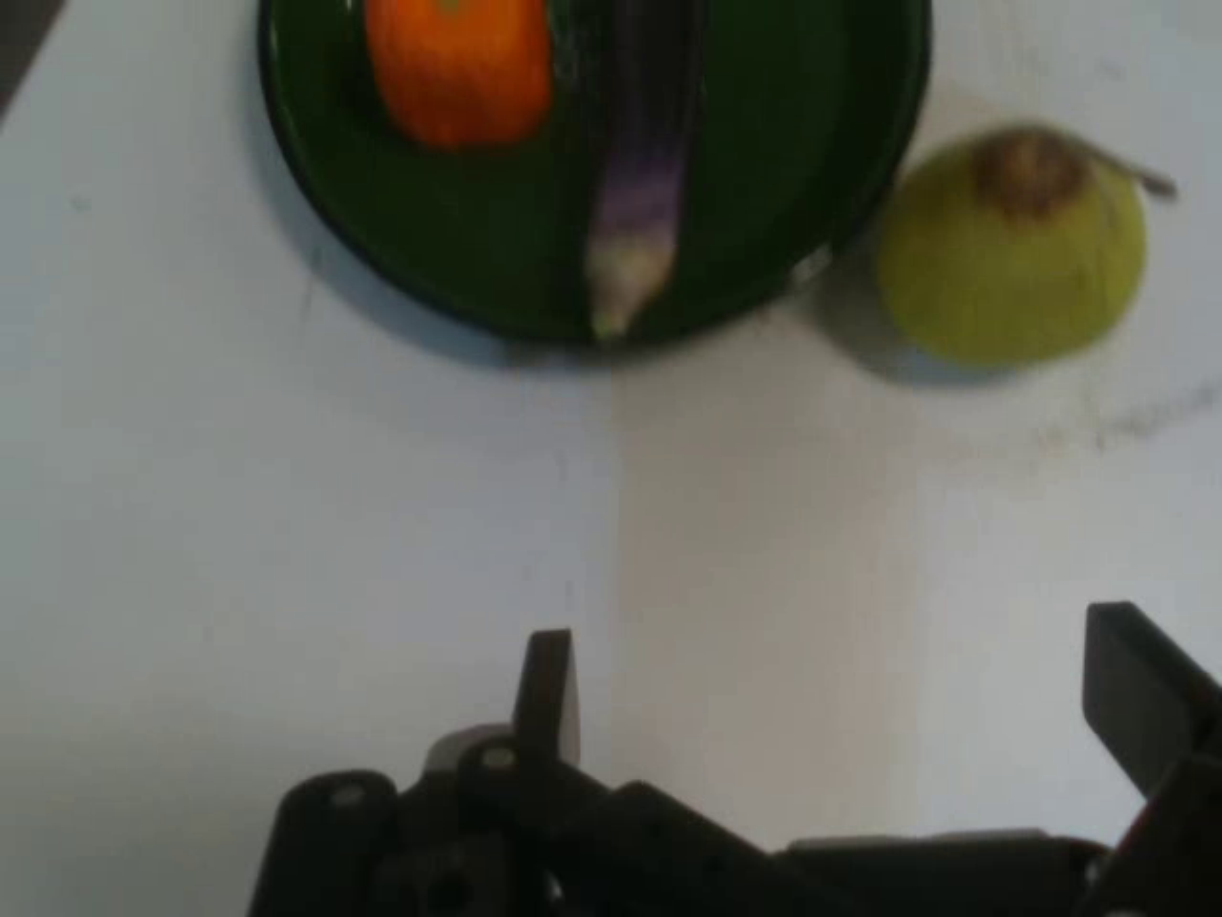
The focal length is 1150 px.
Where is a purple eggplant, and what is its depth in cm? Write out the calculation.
Location: (638, 174)
Endpoints: (604, 164), (686, 174)
Size in the image = √((686 - 604)² + (174 - 164)²) = 83 px
Physical size ≈ 2.6 cm
Depth = focal length · physical size / size in the image = 1150 · 2.6 / 83 = 36.0 cm
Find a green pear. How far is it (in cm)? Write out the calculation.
Location: (1011, 247)
Endpoints: (893, 194), (1128, 305)
Size in the image = √((1128 - 893)² + (305 - 194)²) = 260 px
Physical size ≈ 7.6 cm
Depth = focal length · physical size / size in the image = 1150 · 7.6 / 260 = 33.6 cm
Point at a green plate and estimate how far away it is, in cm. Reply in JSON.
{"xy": [802, 117], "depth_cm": 40.0}
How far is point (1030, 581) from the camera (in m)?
0.374
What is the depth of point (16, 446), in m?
0.383
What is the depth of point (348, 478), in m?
0.381
